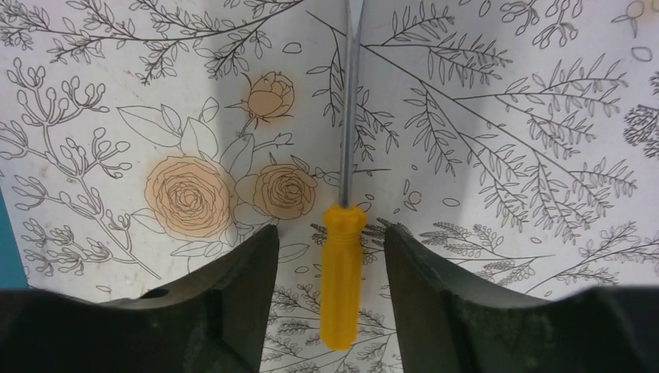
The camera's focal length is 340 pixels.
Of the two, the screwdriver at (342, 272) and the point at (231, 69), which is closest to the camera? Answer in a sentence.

In the depth comparison of the screwdriver at (342, 272) and the point at (231, 69), the closer one is the point at (231, 69).

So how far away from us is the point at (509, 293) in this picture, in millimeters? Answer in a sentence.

The point at (509, 293) appears at a camera distance of 76 millimeters.

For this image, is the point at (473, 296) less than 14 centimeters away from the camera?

yes

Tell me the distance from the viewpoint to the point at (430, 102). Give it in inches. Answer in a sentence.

The point at (430, 102) is at a depth of 5.2 inches.

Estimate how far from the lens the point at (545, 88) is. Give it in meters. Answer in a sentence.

From the lens, the point at (545, 88) is about 0.131 meters away.

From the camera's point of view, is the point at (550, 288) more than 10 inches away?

no

